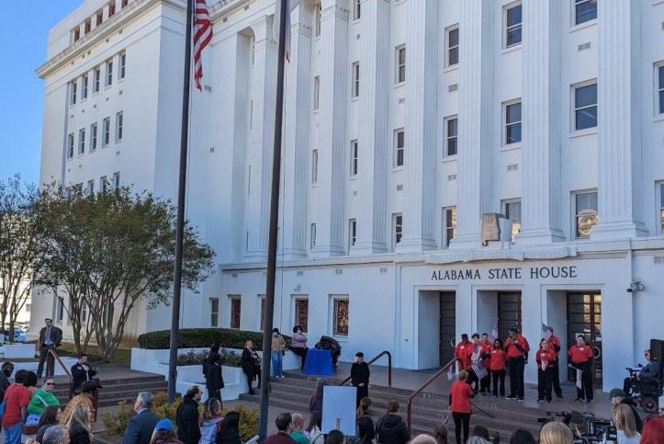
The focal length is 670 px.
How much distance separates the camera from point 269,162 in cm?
3433

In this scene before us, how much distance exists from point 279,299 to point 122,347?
11.8 m

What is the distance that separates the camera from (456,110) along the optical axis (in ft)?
82.3

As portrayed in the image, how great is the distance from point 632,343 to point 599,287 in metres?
1.86

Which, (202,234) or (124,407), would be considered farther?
(202,234)

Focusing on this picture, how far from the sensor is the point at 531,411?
15682 millimetres

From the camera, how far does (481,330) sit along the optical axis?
22.5m

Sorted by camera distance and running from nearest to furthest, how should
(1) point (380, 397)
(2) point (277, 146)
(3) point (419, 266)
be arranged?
(2) point (277, 146) → (1) point (380, 397) → (3) point (419, 266)

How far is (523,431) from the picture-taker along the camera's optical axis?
6.14m

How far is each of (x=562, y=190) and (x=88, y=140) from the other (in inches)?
1293

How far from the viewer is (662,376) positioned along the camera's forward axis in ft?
53.1

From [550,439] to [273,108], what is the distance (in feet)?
99.5

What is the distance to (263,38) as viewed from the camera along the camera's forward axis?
114 ft

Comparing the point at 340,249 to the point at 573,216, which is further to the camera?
the point at 340,249

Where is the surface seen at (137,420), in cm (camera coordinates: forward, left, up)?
(835, 239, -244)

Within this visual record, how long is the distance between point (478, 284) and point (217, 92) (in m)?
21.2

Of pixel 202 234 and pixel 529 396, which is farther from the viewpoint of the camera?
pixel 202 234

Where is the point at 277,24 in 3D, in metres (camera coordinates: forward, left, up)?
(12.67, 1.02, 3.73)

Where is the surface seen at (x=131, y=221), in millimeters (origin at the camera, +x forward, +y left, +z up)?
(27477, 8092, 38)

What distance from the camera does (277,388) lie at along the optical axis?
69.8 feet

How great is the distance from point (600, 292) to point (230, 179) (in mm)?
21254

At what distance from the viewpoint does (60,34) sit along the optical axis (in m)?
50.0

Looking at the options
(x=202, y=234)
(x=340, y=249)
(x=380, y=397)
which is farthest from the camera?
(x=202, y=234)
